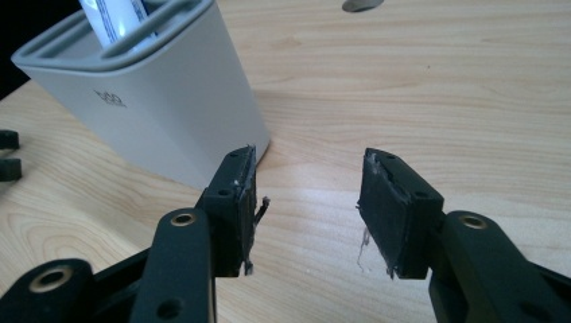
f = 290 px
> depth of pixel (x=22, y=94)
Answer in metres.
0.474 m
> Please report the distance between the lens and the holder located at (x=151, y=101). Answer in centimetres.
14.3 cm
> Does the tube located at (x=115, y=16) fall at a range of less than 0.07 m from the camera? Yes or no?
No
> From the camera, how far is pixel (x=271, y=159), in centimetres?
22.6 cm
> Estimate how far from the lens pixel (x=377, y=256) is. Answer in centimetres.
15.8 cm
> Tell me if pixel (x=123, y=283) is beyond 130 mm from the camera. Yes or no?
No
